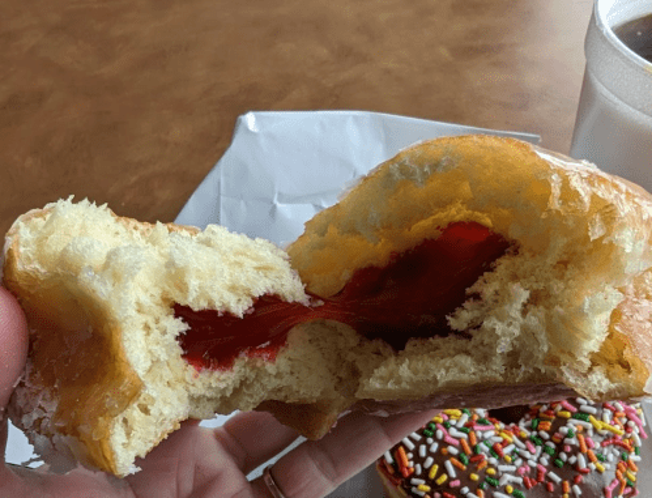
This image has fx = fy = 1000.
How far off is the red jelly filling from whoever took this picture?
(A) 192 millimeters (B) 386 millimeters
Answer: A
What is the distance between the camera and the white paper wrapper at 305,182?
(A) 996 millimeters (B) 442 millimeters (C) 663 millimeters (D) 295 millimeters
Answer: D
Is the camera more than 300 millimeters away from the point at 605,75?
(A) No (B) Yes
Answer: A
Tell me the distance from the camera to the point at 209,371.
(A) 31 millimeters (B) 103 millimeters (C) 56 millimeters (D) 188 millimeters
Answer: D
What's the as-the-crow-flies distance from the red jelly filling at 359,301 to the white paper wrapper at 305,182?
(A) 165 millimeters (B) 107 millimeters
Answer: B
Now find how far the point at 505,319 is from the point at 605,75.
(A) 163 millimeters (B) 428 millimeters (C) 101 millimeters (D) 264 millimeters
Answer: C
